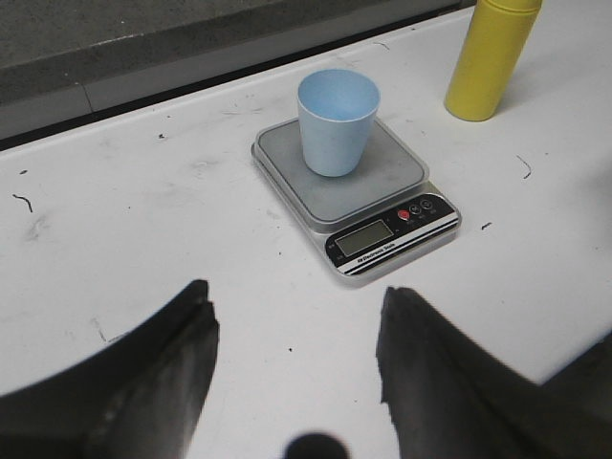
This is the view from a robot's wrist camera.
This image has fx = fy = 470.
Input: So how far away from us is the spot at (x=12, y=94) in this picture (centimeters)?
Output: 48.9 cm
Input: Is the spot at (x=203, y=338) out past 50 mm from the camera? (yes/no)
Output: yes
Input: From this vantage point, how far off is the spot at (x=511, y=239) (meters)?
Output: 0.475 m
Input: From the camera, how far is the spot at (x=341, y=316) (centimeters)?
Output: 41.3 cm
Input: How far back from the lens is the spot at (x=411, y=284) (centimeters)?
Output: 43.6 cm
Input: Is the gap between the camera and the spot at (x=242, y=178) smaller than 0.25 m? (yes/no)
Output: no
